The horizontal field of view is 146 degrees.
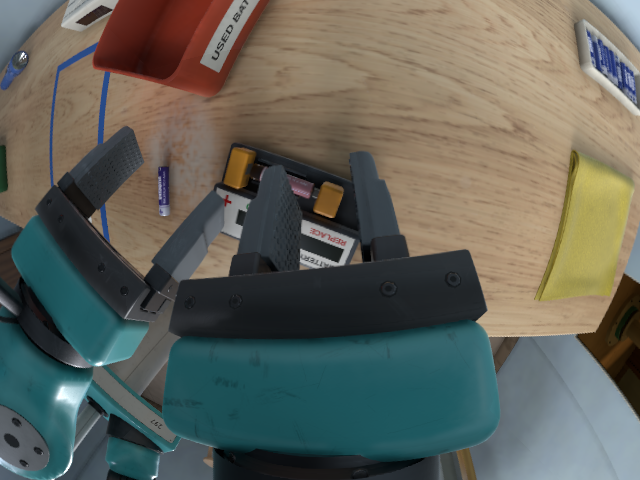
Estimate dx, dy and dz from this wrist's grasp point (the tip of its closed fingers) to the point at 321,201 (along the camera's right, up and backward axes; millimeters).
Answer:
(-1, -5, -21)

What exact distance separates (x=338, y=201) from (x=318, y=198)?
1.2 centimetres

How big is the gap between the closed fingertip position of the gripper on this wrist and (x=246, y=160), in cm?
6.0

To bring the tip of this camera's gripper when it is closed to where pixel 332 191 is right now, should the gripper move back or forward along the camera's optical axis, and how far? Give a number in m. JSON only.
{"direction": "forward", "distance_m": 0.018}

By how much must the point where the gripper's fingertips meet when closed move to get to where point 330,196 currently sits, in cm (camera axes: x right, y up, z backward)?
(0.5, -0.2, -1.9)

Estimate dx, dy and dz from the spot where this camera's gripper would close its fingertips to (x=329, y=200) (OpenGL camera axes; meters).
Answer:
(0.004, -0.004, -0.020)

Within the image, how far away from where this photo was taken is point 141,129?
17.6 cm

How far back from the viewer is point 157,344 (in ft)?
2.16

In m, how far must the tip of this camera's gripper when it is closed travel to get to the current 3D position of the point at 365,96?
0.08

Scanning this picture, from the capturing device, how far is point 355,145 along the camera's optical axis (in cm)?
16.6

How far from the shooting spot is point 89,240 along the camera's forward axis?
0.290 feet

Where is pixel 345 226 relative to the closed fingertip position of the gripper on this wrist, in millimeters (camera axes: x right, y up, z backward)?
(16, -18, -45)

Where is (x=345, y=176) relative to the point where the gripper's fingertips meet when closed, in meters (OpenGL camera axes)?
(0.017, 0.017, -0.045)

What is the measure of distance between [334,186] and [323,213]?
0.02 metres

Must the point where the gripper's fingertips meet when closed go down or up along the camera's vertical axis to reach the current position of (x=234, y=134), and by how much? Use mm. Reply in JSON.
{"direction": "up", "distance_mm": 52}

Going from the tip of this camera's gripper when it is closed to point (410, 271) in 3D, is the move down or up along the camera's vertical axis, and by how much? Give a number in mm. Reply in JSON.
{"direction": "down", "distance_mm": 36}

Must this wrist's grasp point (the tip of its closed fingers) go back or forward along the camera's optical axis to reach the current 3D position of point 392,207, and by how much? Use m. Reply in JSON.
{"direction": "back", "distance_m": 0.042}

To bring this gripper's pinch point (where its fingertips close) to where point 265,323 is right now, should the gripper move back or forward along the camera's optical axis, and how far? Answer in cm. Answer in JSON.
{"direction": "back", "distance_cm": 6.5}

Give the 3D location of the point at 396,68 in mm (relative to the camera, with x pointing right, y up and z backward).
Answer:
(54, 121, -143)

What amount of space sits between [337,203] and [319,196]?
1.2 centimetres
